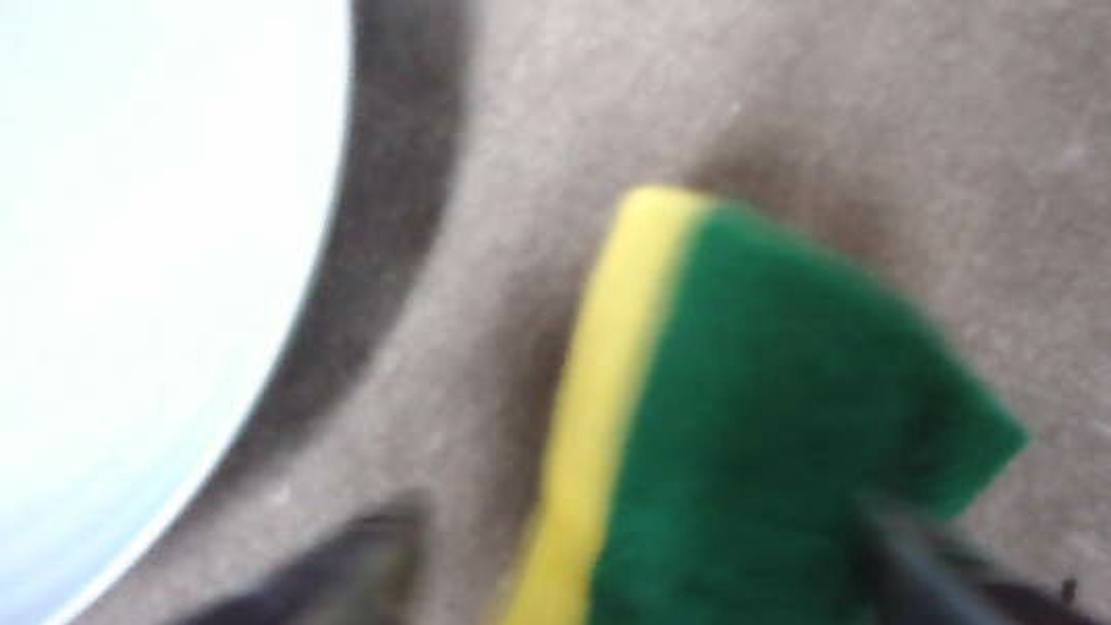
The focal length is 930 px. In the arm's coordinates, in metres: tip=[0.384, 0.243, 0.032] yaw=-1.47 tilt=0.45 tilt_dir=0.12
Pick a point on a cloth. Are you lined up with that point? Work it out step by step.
Cloth: pixel (744, 561)
Where the gripper would land: (644, 510)
Error right in the picture ~ 0.014 m
Error up in the picture ~ -0.007 m
Picture right, in the arm's axes = (cos(yaw), sin(yaw)) = (cos(-1.47), sin(-1.47)) = (0.101, -0.995)
Picture up, in the arm's axes = (-sin(yaw), cos(yaw)) = (0.995, 0.101)
Move = error right * picture right + error up * picture up = 0.014 * (0.101, -0.995) + (-0.007) * (0.995, 0.101) = (-0.006, -0.015) m
Goal = tip + move = (0.384, 0.243) + (-0.006, -0.015) = (0.378, 0.228) m
Length of the move = sqrt((-0.006)**2 + (-0.015)**2) = 0.016 m
Lined up (within 0.02 m)? 0.016 < 0.02, so yes
